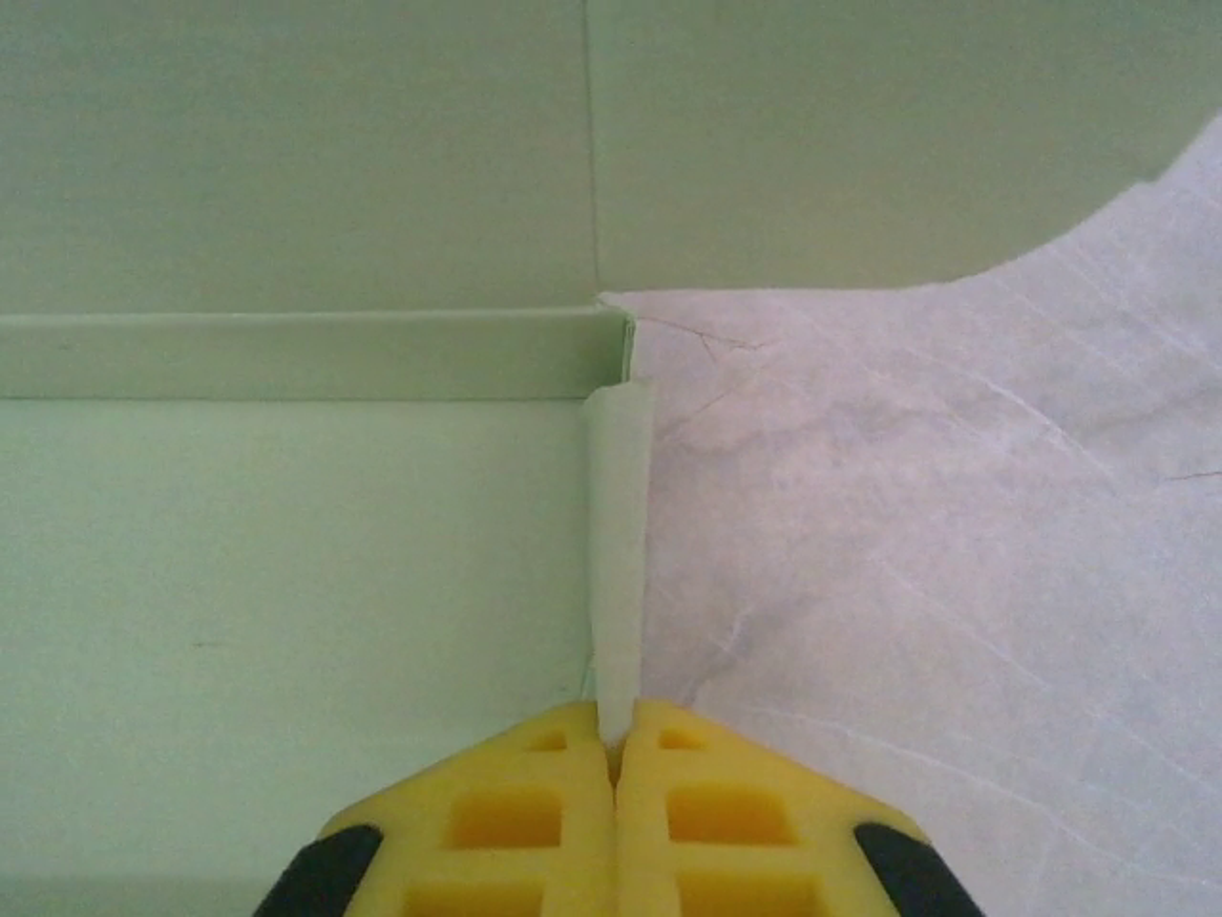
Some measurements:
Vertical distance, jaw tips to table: 2.8 cm
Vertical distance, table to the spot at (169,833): 0.0 cm
